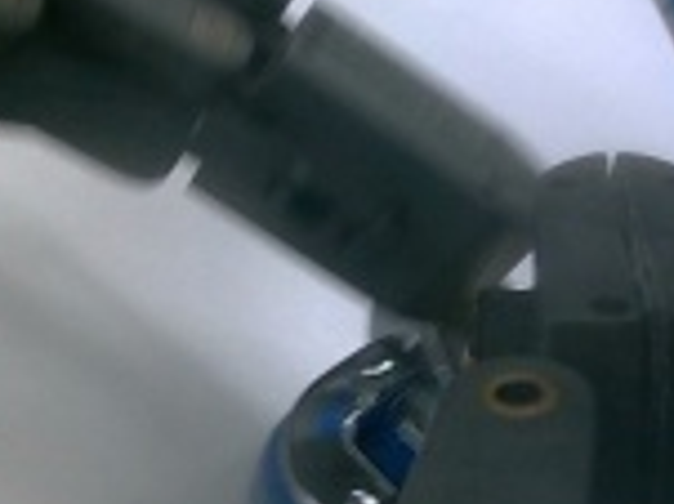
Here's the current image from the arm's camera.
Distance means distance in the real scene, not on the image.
how far pixel [189, 448] from pixel [64, 345]
Roughly is fine.
Around 31 mm

Compare the depth of pixel [399, 260] and pixel [189, 448]; which is closer to the camera?
Pixel [399, 260]

What's the camera's distance to pixel [64, 345]? Roughly is fine.
Around 174 mm

nearer the camera? pixel [207, 372] or pixel [37, 73]
Pixel [37, 73]

Let me know the depth of pixel [109, 42]. Roughly is fine.
Around 101 mm

How far into the scene is pixel [466, 171], counting from the camera? Roughly is fine.
Around 111 mm

Distance from pixel [399, 260] to pixel [207, 372]? Roughly is fine.
Around 61 mm

How far off is pixel [466, 171] from pixel [37, 73]? Roughly is fine.
Around 45 mm

